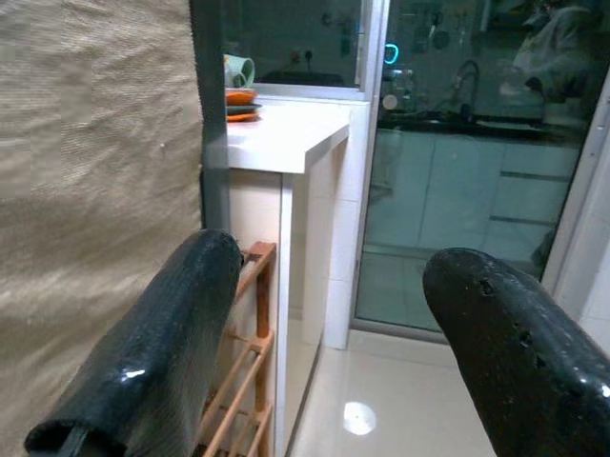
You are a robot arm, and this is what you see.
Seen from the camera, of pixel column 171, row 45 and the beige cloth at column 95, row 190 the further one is pixel column 171, row 45.
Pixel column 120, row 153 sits 26.9 centimetres from the camera.
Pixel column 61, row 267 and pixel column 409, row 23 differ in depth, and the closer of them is pixel column 61, row 267.
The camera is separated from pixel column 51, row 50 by 21.0 centimetres.
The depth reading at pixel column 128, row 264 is 29.0 centimetres.
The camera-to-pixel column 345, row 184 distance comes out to 103.0 centimetres.
